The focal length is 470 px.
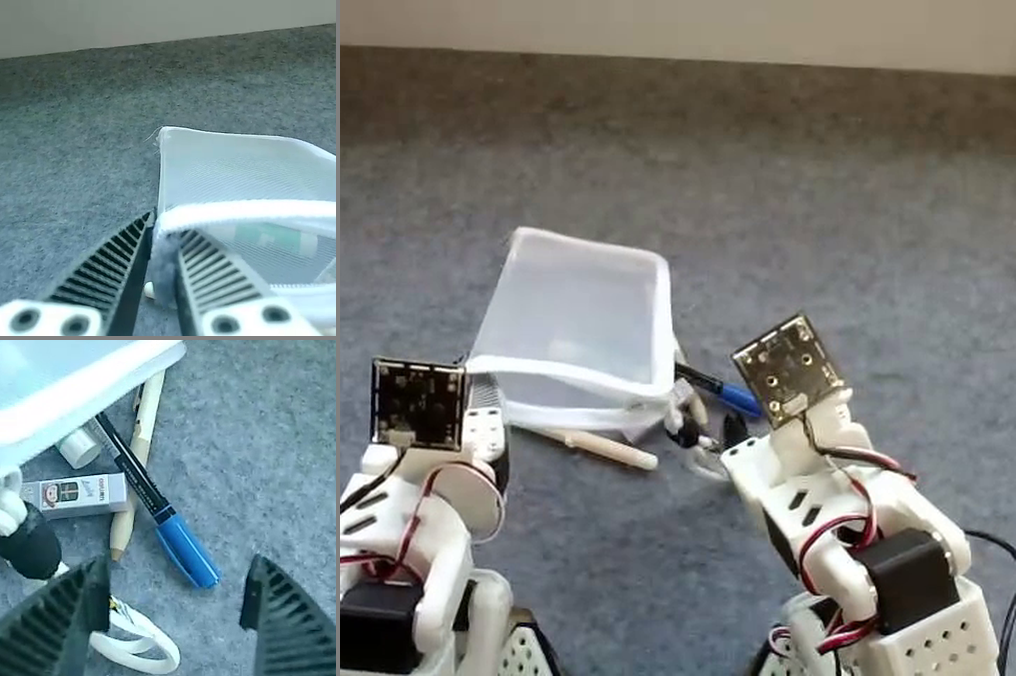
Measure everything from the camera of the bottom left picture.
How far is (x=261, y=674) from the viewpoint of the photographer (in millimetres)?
88

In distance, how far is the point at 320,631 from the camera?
0.101 metres

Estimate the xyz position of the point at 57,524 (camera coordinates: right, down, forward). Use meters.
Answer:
(-0.058, 0.009, 0.244)

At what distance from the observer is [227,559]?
25.3cm

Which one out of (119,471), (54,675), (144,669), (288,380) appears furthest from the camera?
(288,380)

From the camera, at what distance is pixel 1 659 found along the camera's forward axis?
8.8 cm

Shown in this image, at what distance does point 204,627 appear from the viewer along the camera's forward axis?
240mm

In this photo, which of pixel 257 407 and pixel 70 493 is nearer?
pixel 70 493

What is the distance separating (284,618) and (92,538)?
0.154 meters

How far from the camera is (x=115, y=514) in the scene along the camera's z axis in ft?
0.797

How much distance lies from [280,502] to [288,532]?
18mm

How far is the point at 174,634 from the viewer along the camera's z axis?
0.236 metres

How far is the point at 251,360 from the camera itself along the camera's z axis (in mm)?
298

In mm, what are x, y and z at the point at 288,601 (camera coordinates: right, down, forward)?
(27, 21, 110)

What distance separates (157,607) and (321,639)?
5.81 inches

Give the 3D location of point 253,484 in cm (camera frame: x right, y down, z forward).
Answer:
(4.9, -1.4, 27.0)

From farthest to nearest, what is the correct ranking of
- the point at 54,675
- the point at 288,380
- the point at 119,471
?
1. the point at 288,380
2. the point at 119,471
3. the point at 54,675

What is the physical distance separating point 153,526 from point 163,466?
0.036 meters

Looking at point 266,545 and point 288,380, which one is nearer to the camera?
point 266,545

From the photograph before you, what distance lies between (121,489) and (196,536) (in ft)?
0.165

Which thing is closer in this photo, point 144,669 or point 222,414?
point 144,669

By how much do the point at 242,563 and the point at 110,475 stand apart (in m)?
0.084

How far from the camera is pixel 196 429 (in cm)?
27.5
